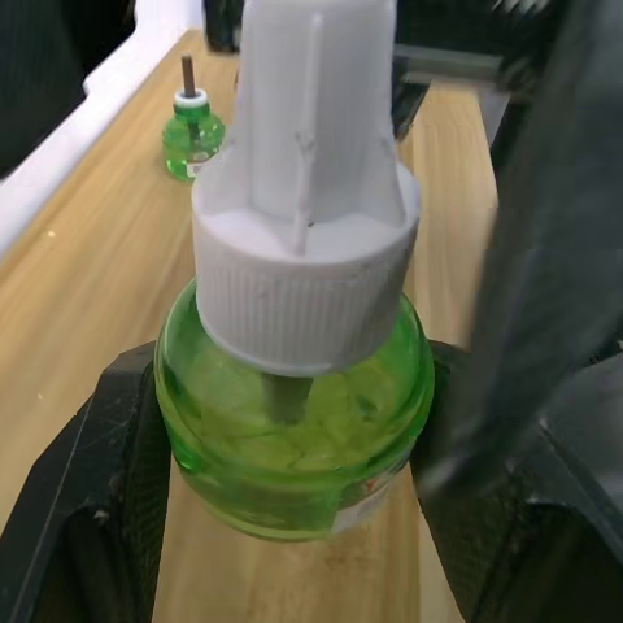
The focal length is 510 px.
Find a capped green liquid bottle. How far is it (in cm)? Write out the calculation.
Position in the image: (291, 428)
Opposite edges: (160, 404), (423, 425)
Span in pixels = √((423 − 160)² + (425 − 404)²) = 264 px
Physical span ≈ 3.7 cm
Depth = focal length × physical span / span in pixels = 510 × 3.7 / 264 = 7.1 cm
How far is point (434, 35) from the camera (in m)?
0.07
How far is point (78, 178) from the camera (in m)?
0.34
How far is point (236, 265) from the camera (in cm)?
5.3
